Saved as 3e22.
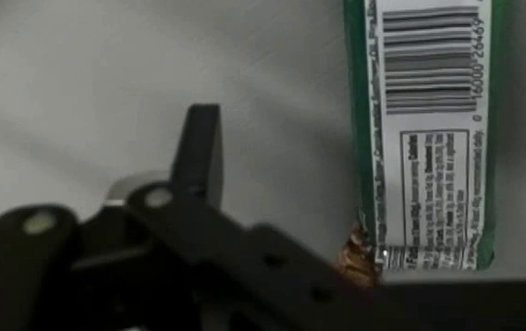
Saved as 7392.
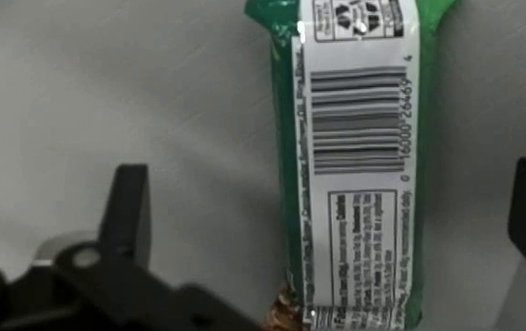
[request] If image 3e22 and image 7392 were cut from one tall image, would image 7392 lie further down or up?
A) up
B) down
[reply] A
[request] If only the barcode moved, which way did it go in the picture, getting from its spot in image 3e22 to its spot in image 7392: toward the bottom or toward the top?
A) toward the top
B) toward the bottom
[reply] B
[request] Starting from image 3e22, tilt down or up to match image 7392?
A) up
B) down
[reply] A
